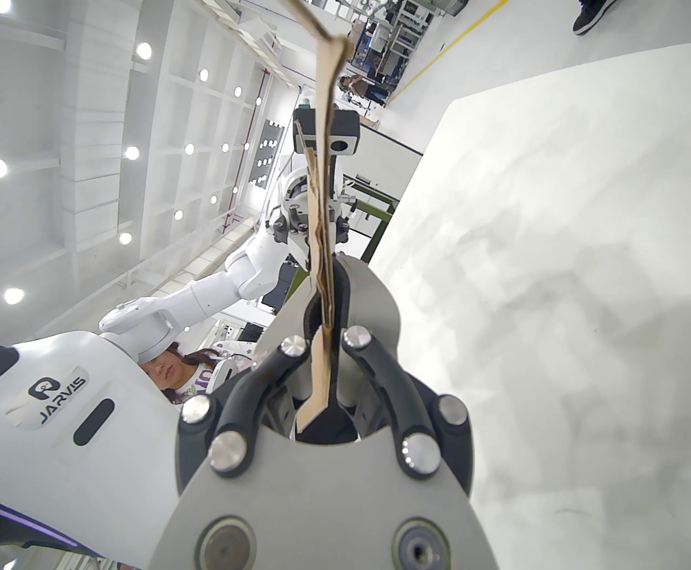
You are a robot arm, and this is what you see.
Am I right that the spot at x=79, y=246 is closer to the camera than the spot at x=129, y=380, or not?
no

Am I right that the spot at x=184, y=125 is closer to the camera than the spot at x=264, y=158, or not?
yes

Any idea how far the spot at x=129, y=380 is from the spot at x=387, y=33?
Looks like 5.34 metres.

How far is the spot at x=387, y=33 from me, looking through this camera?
Its depth is about 3.89 metres.

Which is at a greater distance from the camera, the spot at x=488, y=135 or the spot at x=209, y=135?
I'd go with the spot at x=209, y=135.

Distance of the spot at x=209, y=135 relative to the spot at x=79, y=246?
About 3.20 metres, straight-line.

